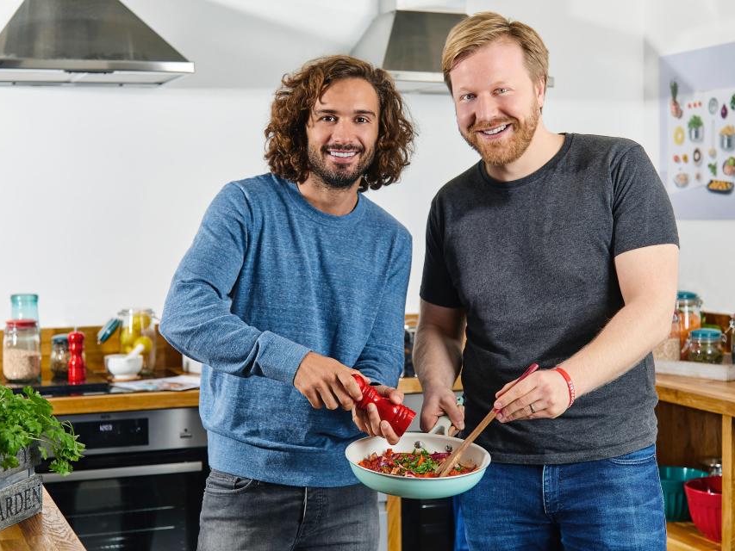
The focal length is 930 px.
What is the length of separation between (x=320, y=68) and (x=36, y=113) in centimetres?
173

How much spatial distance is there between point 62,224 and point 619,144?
221 cm

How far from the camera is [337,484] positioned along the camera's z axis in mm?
1805

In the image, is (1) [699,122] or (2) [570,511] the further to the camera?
(1) [699,122]

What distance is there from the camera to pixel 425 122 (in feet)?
12.2

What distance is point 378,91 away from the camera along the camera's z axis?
6.39ft

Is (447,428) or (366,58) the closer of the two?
(447,428)

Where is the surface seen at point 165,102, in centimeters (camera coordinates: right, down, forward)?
(-74, -63, 340)

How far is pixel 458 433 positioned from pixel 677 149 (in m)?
2.13

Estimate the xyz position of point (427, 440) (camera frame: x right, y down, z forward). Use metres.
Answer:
(0.12, 0.33, 1.87)

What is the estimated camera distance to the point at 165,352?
3.43m

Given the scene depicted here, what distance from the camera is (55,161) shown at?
3285mm

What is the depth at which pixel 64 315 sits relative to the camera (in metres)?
3.33

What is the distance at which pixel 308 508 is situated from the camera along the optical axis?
5.87 ft

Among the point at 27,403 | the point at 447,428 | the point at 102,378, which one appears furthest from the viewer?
the point at 102,378

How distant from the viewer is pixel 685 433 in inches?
132

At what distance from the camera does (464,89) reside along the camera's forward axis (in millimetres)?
1738

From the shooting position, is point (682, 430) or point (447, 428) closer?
point (447, 428)

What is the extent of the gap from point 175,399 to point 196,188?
0.93m

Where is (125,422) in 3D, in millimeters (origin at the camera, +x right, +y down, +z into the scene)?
(-731, 444, 2815)

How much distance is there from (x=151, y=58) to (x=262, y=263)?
1284 millimetres

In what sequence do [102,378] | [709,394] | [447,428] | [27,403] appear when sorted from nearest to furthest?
[27,403]
[447,428]
[709,394]
[102,378]

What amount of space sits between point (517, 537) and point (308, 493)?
402mm
